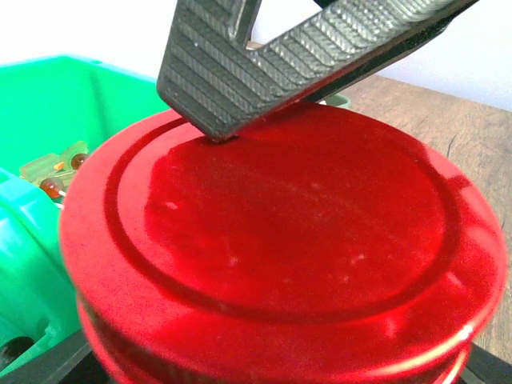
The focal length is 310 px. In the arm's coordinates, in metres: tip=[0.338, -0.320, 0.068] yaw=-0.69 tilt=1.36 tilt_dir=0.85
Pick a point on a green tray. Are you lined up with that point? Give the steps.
Green tray: at (61, 100)
Going straight down, the gripper lands at: (261, 309)
Offset right in the image: about -0.145 m
Offset up in the image: about 0.167 m
Image right, in the arm's axes = (cos(yaw), sin(yaw)) = (cos(-0.69), sin(-0.69)) = (0.771, -0.637)
Image up, in the arm's axes = (-sin(yaw), cos(yaw)) = (0.637, 0.771)
Move = offset right * image right + offset up * image up = -0.145 * (0.771, -0.637) + 0.167 * (0.637, 0.771) = (-0.005, 0.221) m
Goal = tip + move = (0.338, -0.320) + (-0.005, 0.221) = (0.333, -0.099) m
Length of the move = sqrt((-0.005)^2 + 0.221^2) = 0.221 m
Lined up (within 0.02 m)? 0.221 >= 0.02, so no
